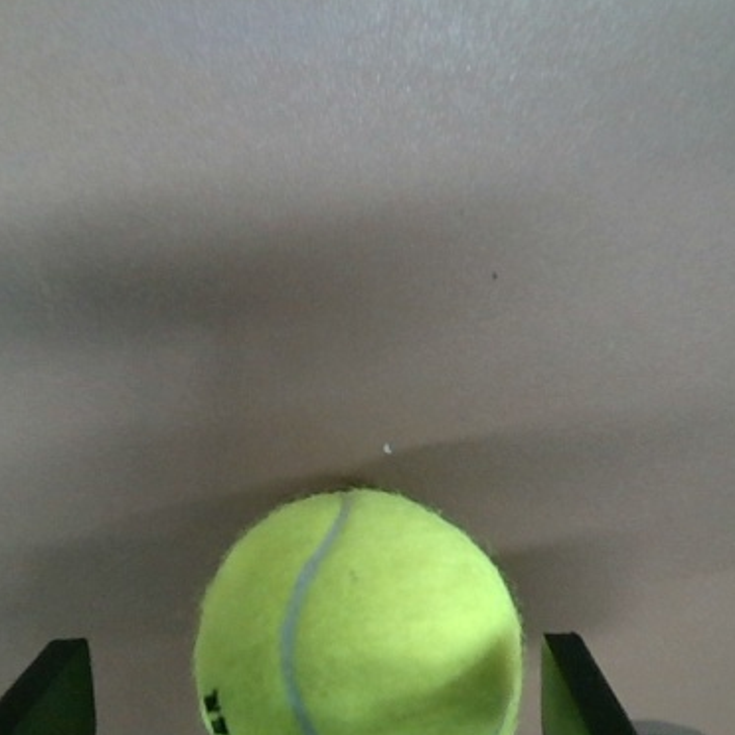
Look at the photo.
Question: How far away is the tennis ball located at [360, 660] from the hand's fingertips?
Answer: 3.1 cm

